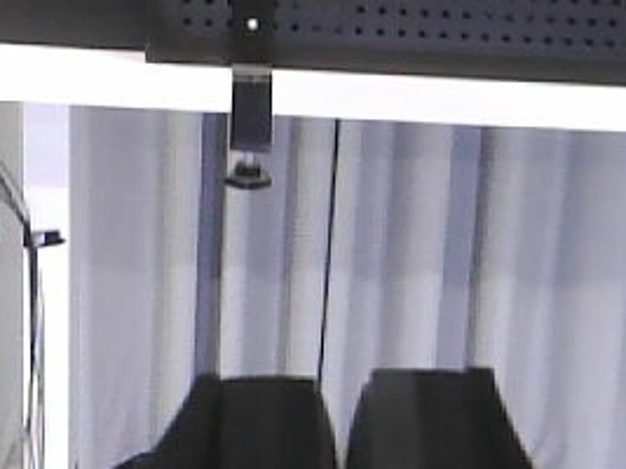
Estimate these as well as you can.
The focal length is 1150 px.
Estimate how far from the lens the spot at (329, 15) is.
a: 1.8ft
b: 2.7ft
b
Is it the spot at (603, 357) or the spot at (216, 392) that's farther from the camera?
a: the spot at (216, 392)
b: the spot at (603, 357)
b
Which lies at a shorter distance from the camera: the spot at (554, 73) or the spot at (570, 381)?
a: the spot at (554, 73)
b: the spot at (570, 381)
a
